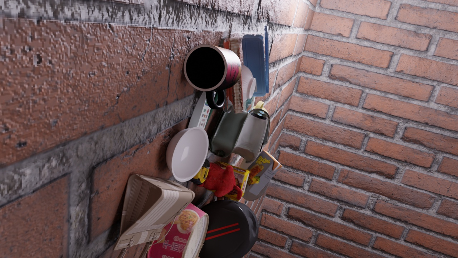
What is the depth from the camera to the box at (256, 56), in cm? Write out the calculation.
Edge pixels: (254, 34), (256, 96)
Actual span across the line of sight ≈ 17.9 cm
Span in pixels = √((256 - 254)² + (96 - 34)²) = 62 px
Focal length ≈ 330 px
Depth = focal length · actual span / span in pixels = 330 · 17.9 / 62 = 95.3 cm
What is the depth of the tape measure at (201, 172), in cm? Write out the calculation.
Edge pixels: (209, 162), (194, 183)
Actual span across the line of sight ≈ 6.4 cm
Span in pixels = √((209 - 194)² + (183 - 162)²) = 26 px
Depth = focal length · actual span / span in pixels = 330 · 6.4 / 26 = 81.2 cm
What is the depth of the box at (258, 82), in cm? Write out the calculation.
Edge pixels: (249, 46), (249, 109)
Actual span across the line of sight ≈ 20.6 cm
Span in pixels = 109 - 46 = 63 px
Depth = focal length · actual span / span in pixels = 330 · 20.6 / 63 = 107.9 cm
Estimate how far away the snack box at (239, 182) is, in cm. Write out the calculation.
Edge pixels: (231, 165), (231, 200)
Actual span across the line of sight ≈ 10.2 cm
Span in pixels = 200 - 165 = 35 px
Depth = focal length · actual span / span in pixels = 330 · 10.2 / 35 = 96.2 cm
